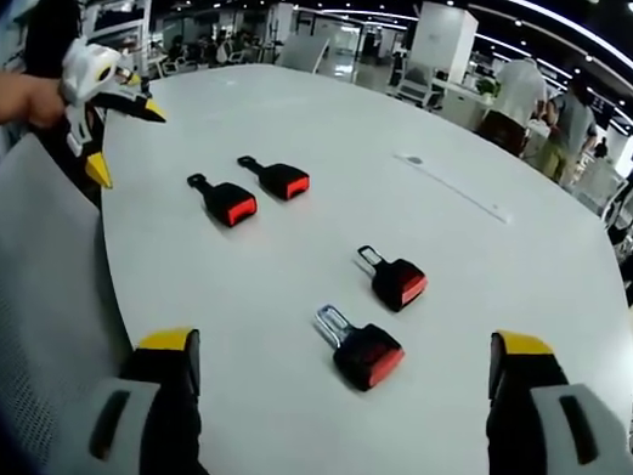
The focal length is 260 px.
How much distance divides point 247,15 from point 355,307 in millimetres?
7026

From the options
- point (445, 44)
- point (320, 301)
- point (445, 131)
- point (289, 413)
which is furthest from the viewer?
point (445, 44)

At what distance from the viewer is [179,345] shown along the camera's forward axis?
8.9 cm

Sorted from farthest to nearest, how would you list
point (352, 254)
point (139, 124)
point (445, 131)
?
point (445, 131)
point (139, 124)
point (352, 254)

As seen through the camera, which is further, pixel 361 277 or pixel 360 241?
pixel 360 241

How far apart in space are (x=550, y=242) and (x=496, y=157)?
43.8cm

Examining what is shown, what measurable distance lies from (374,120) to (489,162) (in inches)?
15.00

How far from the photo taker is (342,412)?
0.18 m

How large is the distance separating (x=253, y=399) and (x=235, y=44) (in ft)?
21.42

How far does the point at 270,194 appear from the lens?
1.250ft

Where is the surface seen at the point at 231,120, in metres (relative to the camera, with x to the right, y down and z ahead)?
(-0.230, -0.305, 0.607)

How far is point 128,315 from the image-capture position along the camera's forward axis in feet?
0.69

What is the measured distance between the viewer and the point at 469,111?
2.61 metres

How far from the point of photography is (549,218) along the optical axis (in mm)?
451

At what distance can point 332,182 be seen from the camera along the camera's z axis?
0.42 metres

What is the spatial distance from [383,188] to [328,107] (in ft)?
1.60

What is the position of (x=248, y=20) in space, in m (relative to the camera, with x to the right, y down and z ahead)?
(-1.807, -5.283, 4.473)

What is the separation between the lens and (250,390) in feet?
0.61

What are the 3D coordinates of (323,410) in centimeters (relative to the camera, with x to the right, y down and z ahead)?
(0.4, 14.4, 18.0)

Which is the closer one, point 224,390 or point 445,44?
point 224,390

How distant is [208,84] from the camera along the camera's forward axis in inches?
38.10

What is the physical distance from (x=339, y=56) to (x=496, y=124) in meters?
4.05

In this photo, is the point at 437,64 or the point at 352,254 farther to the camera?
the point at 437,64
